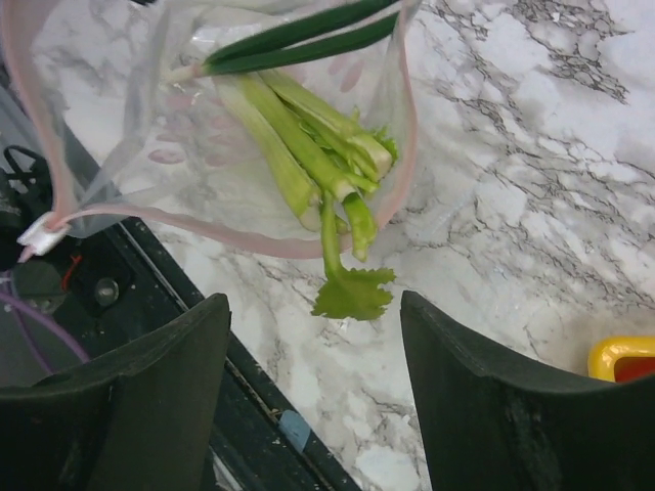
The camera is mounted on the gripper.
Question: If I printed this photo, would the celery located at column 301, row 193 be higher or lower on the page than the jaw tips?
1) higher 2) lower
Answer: 1

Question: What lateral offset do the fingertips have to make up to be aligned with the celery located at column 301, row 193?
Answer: Left 0.7 cm

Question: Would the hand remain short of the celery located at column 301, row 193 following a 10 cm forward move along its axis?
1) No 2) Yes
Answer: 1

